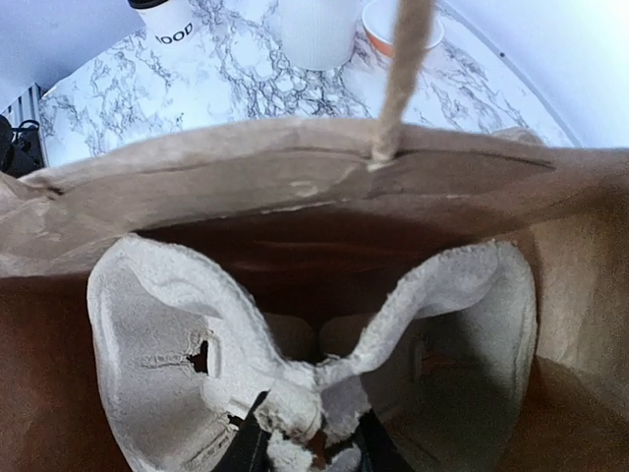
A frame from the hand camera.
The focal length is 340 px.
Depth of the pulp cup carrier located at (x=177, y=324) from the viewer? I need it in metres. Answer in JSON. -> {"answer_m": 0.118}
Depth of the spot at pixel (x=507, y=26) from the viewer? I need it in metres. Answer in JSON. -> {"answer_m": 0.424}
Depth of the spot at pixel (x=545, y=292) from the viewer? I need it in metres. Answer in JSON. -> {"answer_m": 0.104}
Depth of the spot at pixel (x=271, y=97) from the viewer? I need it in metres. Answer in JSON. -> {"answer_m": 0.427}
Depth of the spot at pixel (x=65, y=206) from the viewer? I need it in metres. Answer in JSON. -> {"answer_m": 0.074}
Depth of the spot at pixel (x=122, y=344) from the viewer? I need it in metres. Answer in JSON. -> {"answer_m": 0.104}
